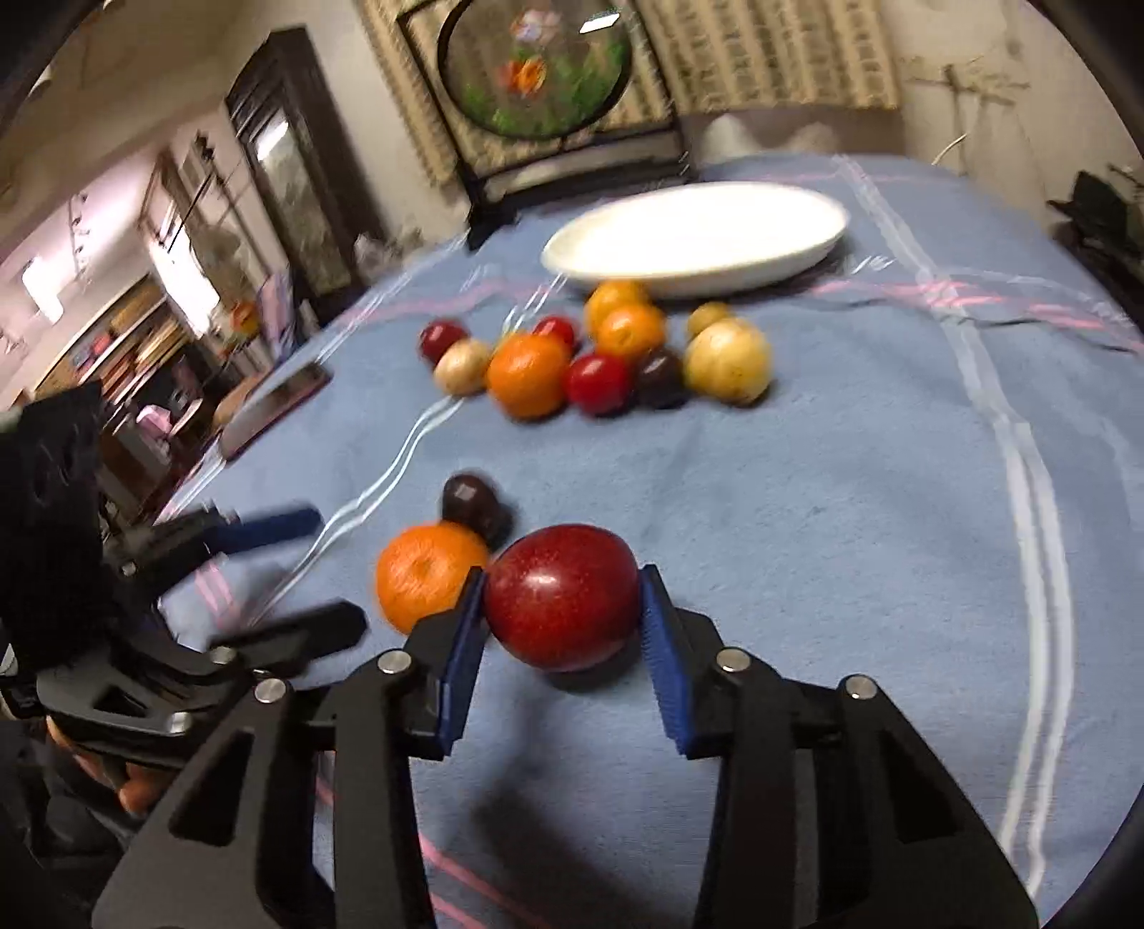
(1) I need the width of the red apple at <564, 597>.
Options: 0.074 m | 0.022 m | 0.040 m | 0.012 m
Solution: 0.040 m
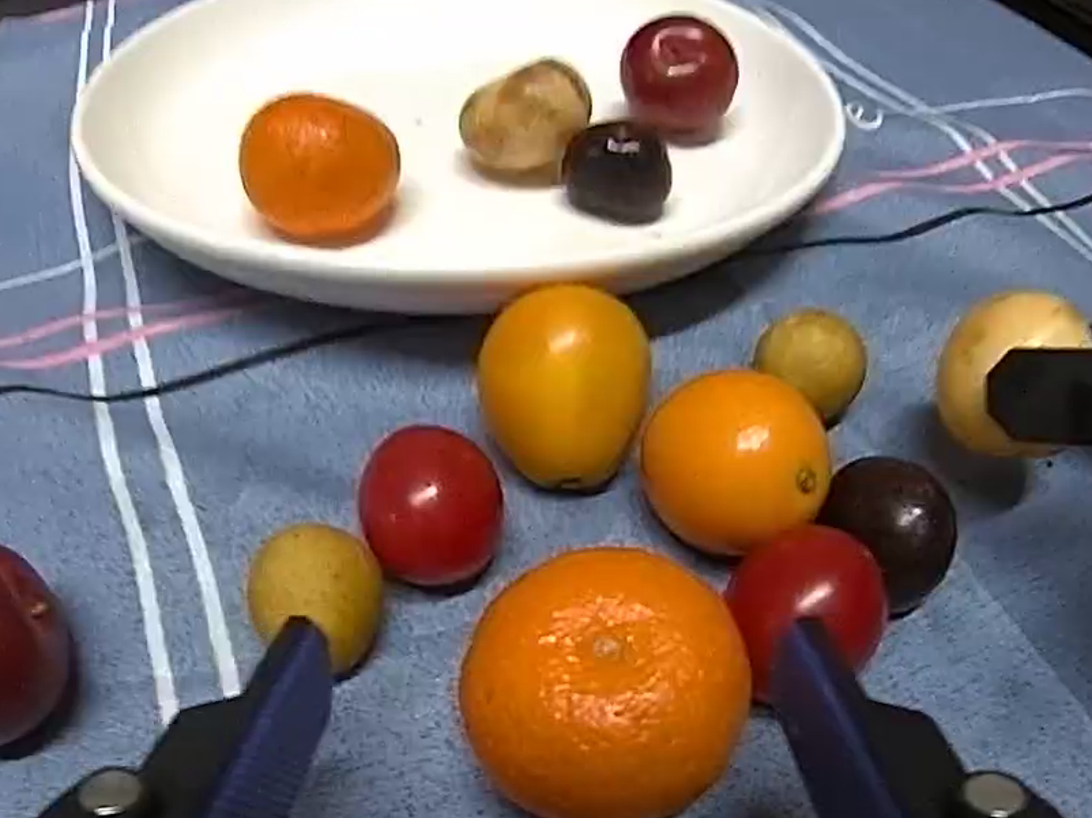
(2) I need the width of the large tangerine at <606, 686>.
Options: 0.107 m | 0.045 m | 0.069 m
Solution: 0.045 m
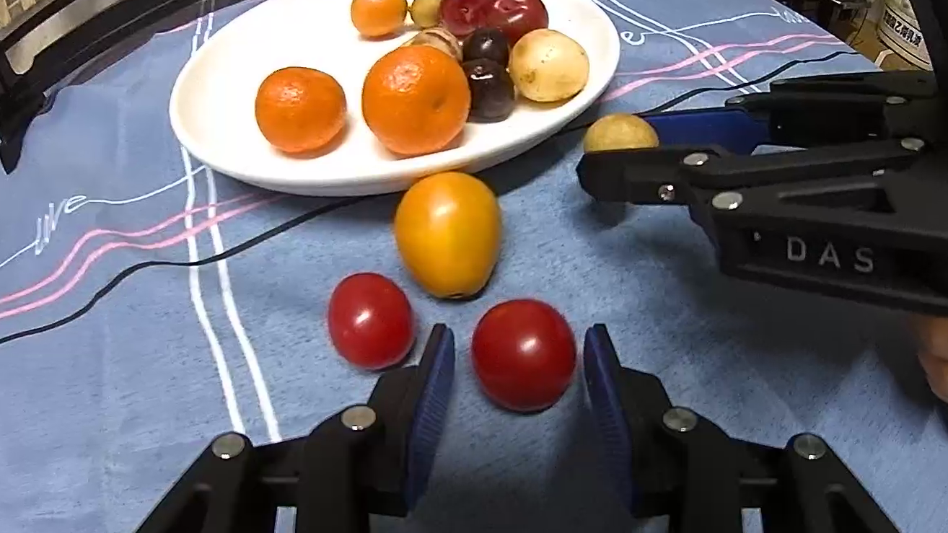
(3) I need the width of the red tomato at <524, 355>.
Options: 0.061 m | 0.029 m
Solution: 0.029 m
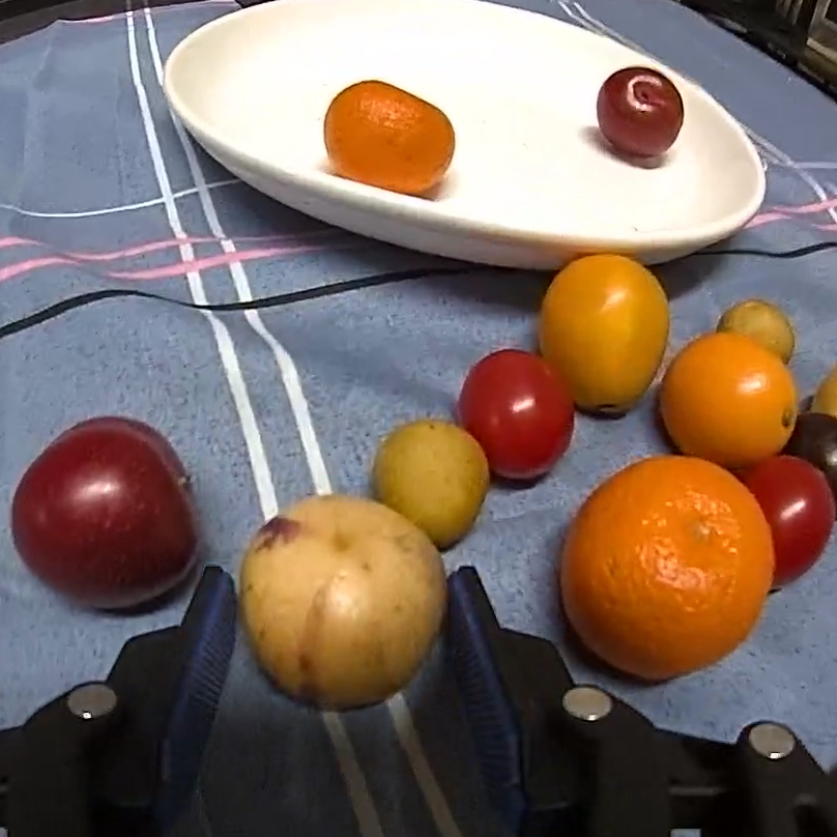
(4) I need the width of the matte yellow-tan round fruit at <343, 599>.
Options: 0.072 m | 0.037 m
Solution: 0.037 m
